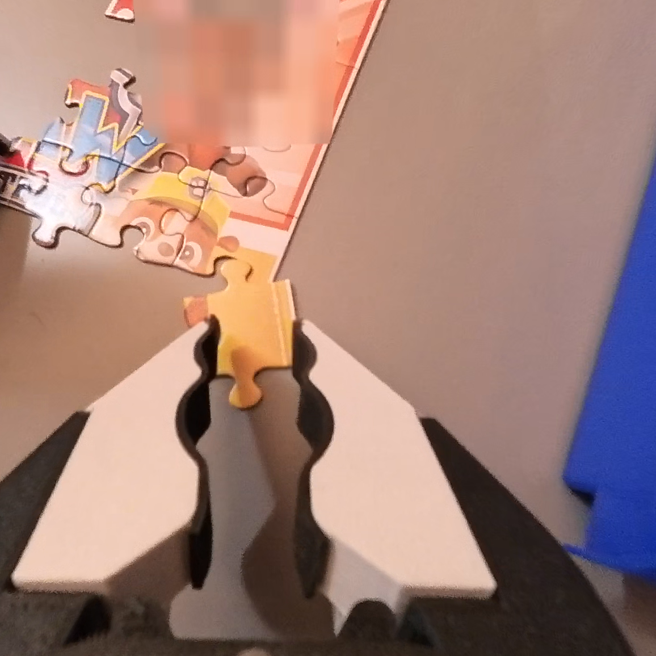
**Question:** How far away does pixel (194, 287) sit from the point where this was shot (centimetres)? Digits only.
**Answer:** 16.8

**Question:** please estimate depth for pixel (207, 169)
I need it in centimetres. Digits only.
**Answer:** 18.0

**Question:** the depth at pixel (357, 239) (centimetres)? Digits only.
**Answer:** 17.4

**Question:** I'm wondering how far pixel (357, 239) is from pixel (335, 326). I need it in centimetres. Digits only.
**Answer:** 3.4

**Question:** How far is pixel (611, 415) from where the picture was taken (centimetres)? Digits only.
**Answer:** 13.3

